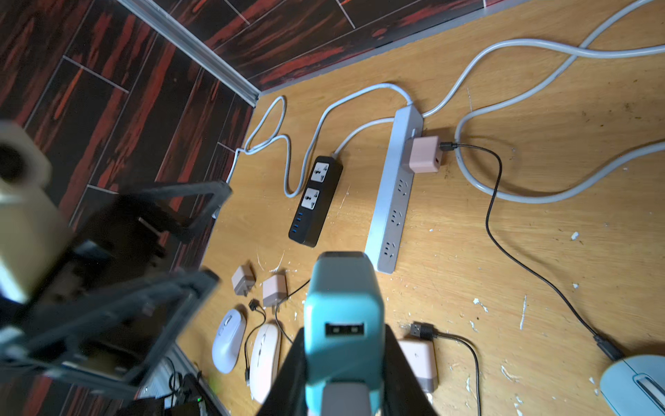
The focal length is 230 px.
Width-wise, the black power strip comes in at 6 centimetres.
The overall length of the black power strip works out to 16 centimetres.
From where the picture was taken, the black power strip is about 42 centimetres away.
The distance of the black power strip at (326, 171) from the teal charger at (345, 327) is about 36 centimetres.
